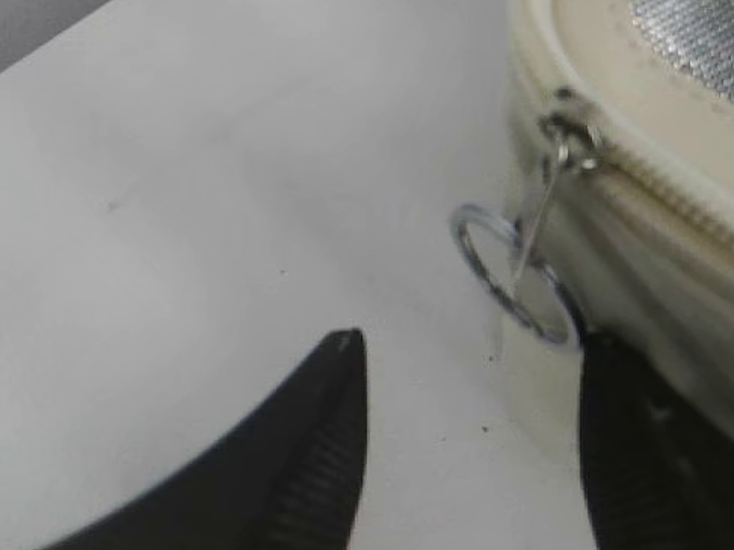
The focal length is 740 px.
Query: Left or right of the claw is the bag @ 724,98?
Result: right
